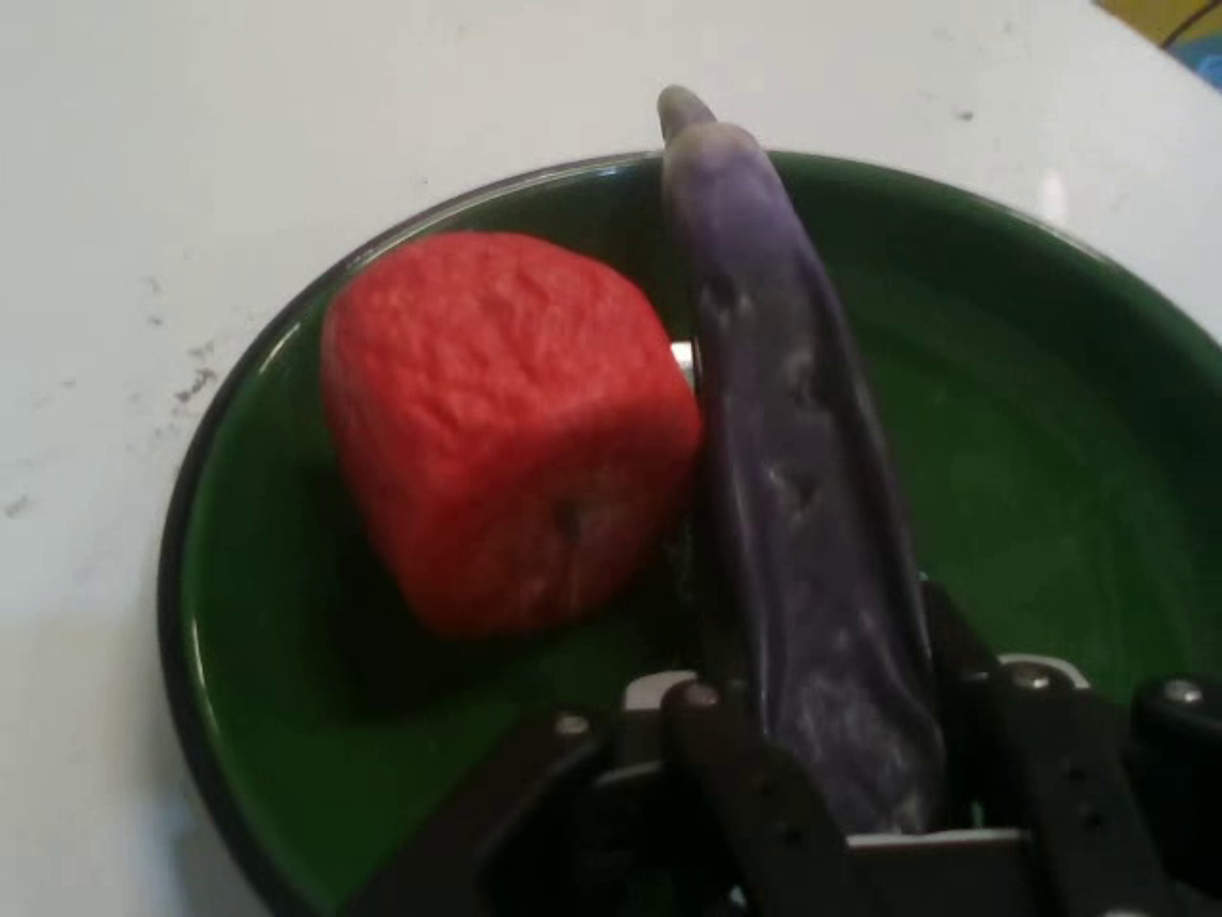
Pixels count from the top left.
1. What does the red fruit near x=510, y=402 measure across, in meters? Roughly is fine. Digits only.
0.06
